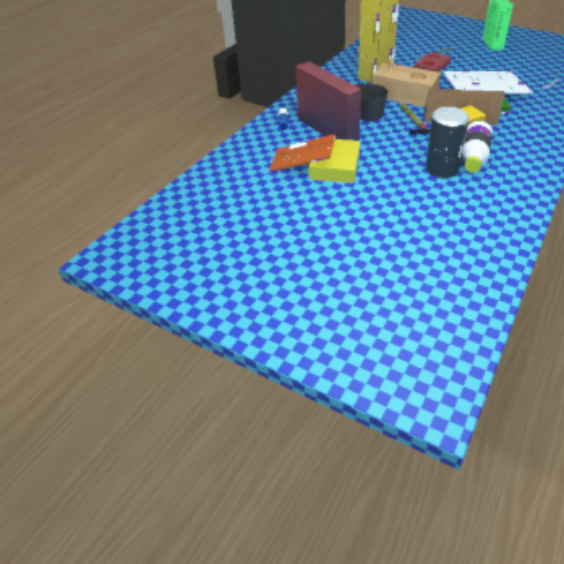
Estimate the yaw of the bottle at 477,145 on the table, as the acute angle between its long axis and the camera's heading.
Roughly 24°
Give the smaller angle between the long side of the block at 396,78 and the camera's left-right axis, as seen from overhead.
Roughly 27°
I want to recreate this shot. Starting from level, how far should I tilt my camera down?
Roughly 46°
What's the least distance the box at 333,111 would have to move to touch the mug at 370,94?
Roughly 67mm
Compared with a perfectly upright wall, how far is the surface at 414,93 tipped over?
Roughly 0°
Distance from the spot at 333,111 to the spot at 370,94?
Roughly 174mm
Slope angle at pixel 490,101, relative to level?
Roughly 90°
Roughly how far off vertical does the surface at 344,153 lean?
Roughly 90°
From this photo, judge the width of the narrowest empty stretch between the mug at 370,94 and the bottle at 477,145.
Roughly 189mm
